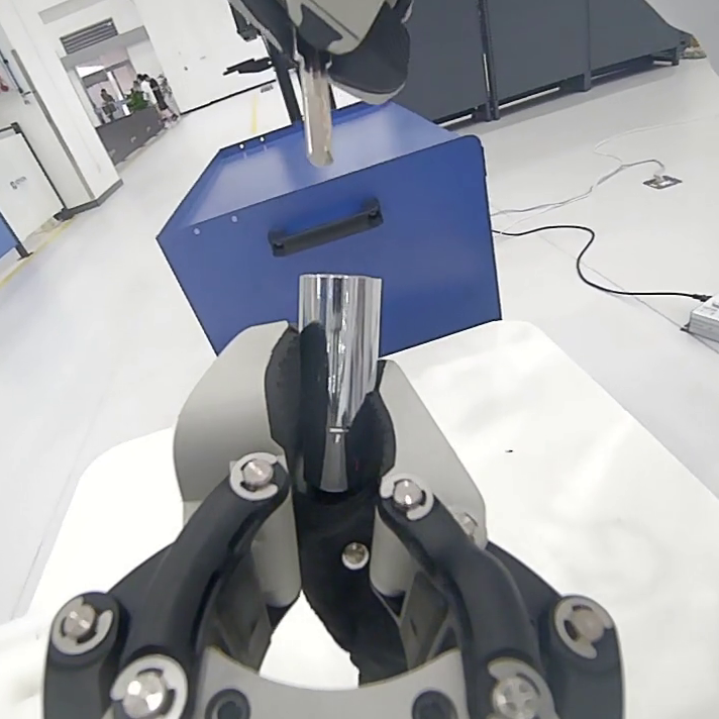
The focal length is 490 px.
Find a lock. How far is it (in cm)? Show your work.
Location: (336, 327)
Edge pixels: (340, 274), (340, 490)
Span in the image = 490 − 274 = 216 px
True span ≈ 5.1 cm
Depth = focal length × true span / span in the image = 490 × 5.1 / 216 = 11.6 cm
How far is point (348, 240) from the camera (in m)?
0.595
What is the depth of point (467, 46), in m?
3.429
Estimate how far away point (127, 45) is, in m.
6.151
